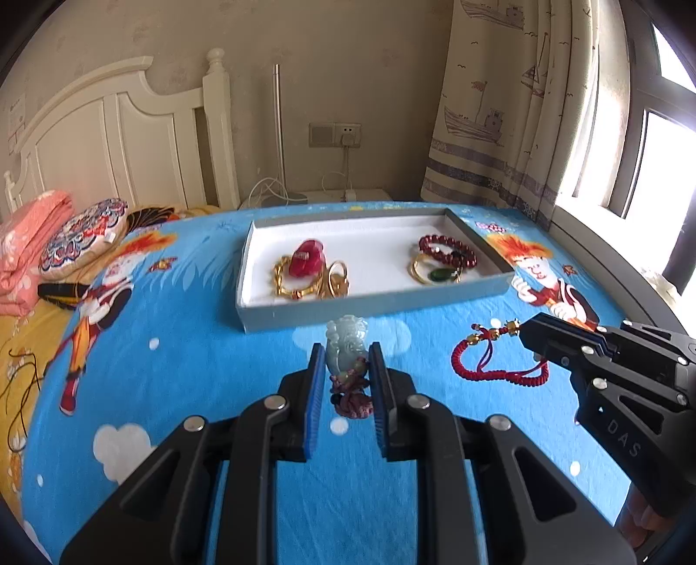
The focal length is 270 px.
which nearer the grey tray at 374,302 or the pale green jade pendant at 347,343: The pale green jade pendant
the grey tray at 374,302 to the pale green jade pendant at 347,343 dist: 115 mm
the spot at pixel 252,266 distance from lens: 294 mm
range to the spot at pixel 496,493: 44 mm
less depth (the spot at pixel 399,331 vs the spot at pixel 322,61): The spot at pixel 399,331
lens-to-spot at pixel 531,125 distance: 397 mm
